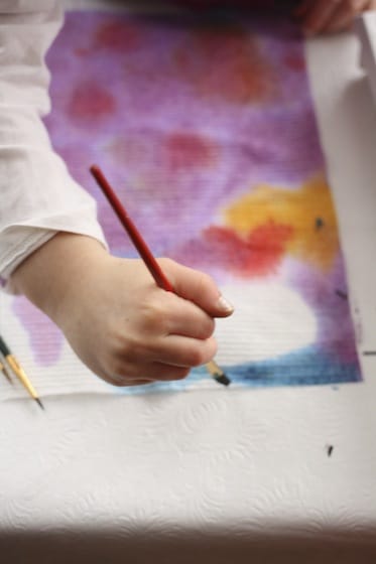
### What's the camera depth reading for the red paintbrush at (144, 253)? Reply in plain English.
In camera coordinates, the red paintbrush at (144, 253) has a depth of 53.7 centimeters.

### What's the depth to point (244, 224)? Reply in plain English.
The distance from the camera to point (244, 224) is 77.1 centimeters.

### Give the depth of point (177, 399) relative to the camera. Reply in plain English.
From the lens, point (177, 399) is about 68.4 centimeters away.

